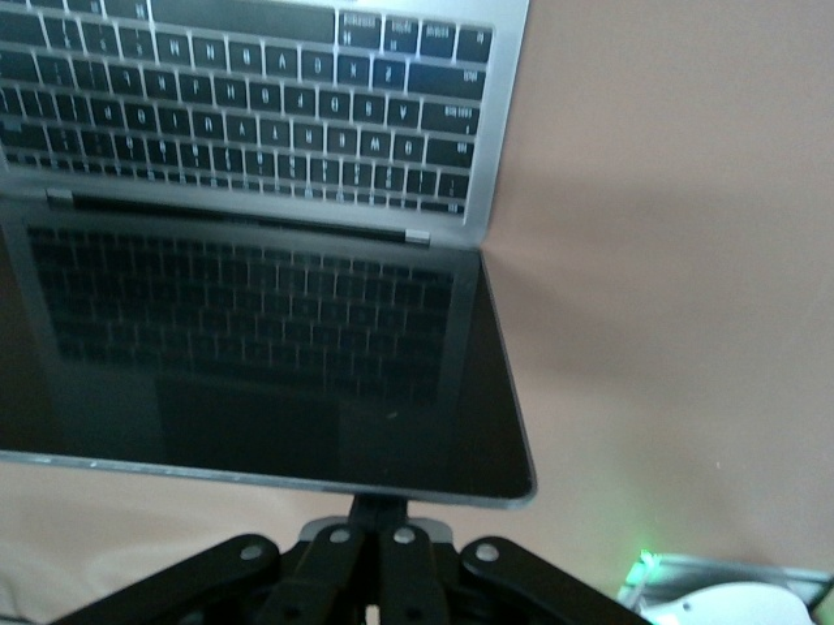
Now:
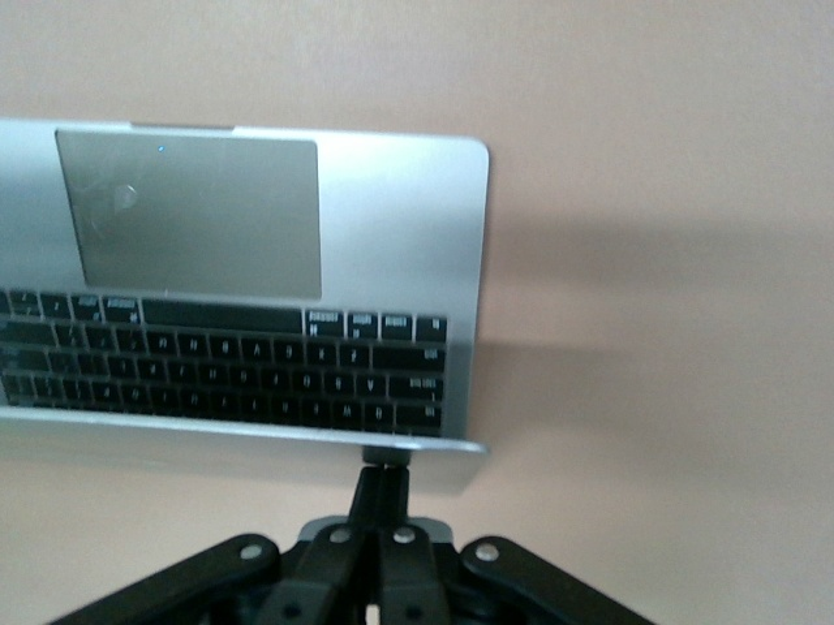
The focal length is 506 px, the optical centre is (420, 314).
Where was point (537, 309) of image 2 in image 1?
[587, 31]
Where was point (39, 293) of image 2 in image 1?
out of view
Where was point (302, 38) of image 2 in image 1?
out of view
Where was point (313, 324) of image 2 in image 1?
[347, 31]
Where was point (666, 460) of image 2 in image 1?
[688, 221]
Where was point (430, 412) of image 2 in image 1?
[462, 148]
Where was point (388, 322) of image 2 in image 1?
[430, 31]
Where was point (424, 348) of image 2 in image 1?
[464, 68]
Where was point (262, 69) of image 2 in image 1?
out of view
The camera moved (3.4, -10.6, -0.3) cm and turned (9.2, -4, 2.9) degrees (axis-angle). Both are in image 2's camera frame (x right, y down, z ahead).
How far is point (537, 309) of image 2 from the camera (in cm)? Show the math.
Match in image 1: (587, 31)
Lens distortion: small
Without the rotation = (587, 31) rotated by (-9.2, 4, -2.9) degrees = (601, 116)
Shift in y = 116 - 309 = -193 px
Pixels from centre = 116 - 314 = -198 px
Depth = (focal length * move down - pixels from centre * move ahead) / shift = (506 * (-10.6) - (-198) * (-0.3)) / (-193) = (-5363.6 - 59.4) / (-193) = -5423 / (-193) = 28.1 cm
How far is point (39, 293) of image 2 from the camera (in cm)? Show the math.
Match in image 1: out of view, so can't triangulate
Depth by eye ~ 28.9 cm
